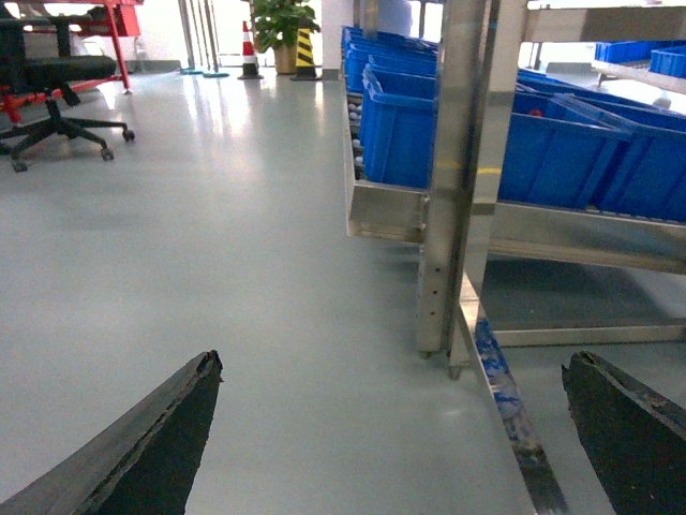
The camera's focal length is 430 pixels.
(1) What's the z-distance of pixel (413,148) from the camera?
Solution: The camera sees pixel (413,148) at a depth of 772 mm.
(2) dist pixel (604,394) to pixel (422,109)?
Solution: In the real scene, pixel (604,394) and pixel (422,109) are separated by 714 mm, point to point.
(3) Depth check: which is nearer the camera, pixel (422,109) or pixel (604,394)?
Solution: Between pixel (422,109) and pixel (604,394), the one closer to the camera is pixel (604,394).
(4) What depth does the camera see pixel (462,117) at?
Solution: In this image, the depth of pixel (462,117) is roughly 651 mm.
